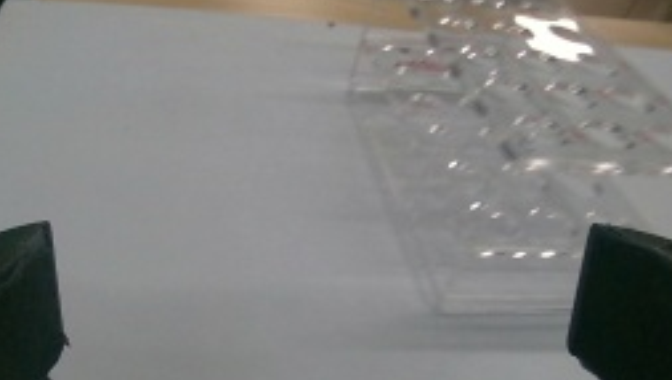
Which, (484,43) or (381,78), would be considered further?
(381,78)

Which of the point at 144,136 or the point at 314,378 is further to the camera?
the point at 144,136

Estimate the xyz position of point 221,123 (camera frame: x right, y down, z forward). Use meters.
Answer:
(-0.056, -0.032, 0.279)

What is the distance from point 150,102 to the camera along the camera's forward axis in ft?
0.919

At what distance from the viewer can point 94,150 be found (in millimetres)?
243

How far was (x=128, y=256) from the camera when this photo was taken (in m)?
0.202

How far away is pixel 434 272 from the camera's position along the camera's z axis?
0.226 m

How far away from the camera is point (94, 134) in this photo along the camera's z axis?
251mm

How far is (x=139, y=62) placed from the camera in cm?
30.7

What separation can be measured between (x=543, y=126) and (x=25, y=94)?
226 mm

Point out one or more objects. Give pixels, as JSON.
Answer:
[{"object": "clear plastic rack", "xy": [540, 147]}]

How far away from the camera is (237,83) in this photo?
1.018 ft

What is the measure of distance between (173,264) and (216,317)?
2.8 cm

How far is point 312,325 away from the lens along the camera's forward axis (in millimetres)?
199

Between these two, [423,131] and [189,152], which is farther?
[423,131]

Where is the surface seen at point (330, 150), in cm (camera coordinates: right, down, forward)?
(-0.4, -1.9, 28.2)

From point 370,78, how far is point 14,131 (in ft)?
0.636

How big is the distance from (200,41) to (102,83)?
0.074m
